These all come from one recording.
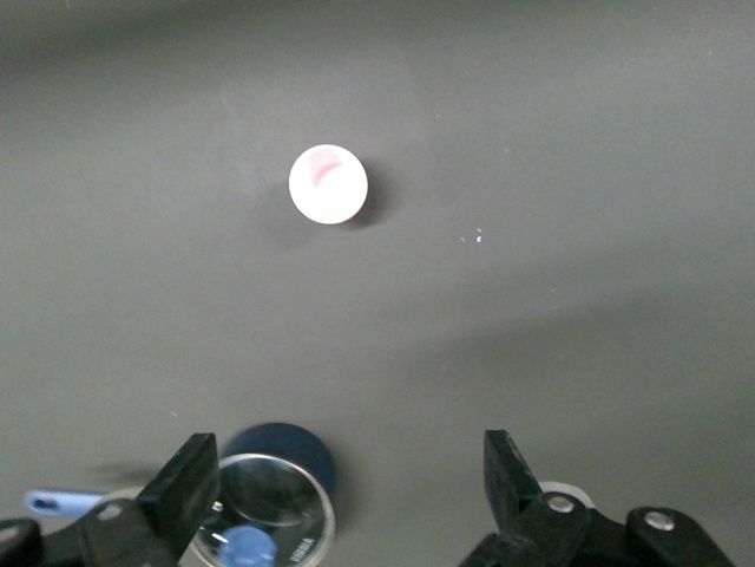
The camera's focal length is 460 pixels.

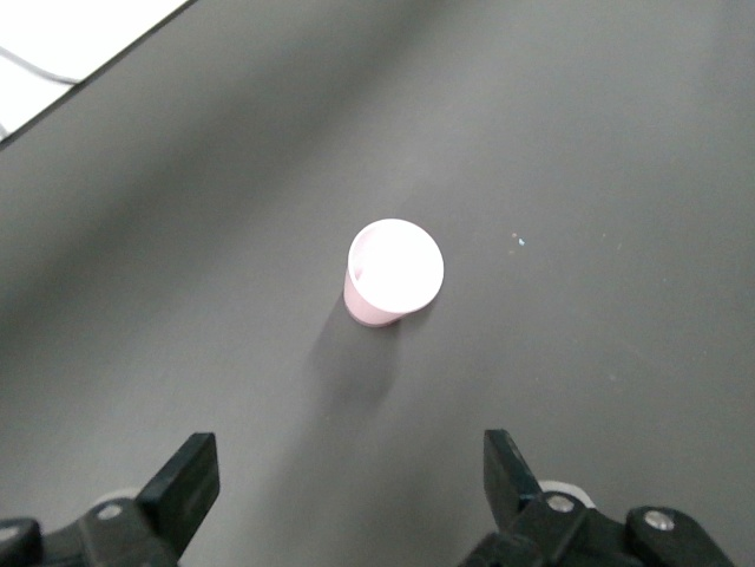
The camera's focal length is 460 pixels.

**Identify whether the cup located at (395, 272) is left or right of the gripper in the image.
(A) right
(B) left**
(A) right

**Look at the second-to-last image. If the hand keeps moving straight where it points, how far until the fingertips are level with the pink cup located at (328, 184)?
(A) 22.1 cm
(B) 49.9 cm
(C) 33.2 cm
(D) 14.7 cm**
(C) 33.2 cm

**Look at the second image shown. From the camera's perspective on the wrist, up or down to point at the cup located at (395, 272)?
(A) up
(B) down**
(A) up

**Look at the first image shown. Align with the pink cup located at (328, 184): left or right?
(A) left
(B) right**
(A) left

